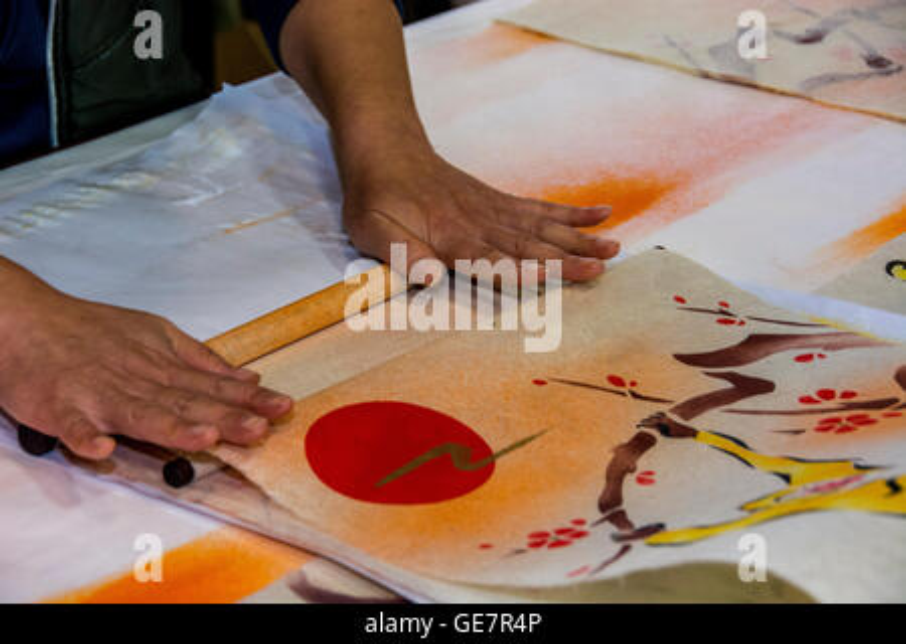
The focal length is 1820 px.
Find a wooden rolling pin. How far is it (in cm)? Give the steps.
Location: (252, 349)
Edge pixels: (31, 453), (389, 272)
Apparent size = √((389 − 31)² + (453 − 272)²) = 401 px
Real size ≈ 25.0 cm
Depth = focal length × real size ÷ apparent size = 1820 × 25.0 ÷ 401 = 113.5 cm
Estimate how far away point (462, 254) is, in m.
1.248
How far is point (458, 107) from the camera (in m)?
1.571
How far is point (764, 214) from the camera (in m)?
1.340
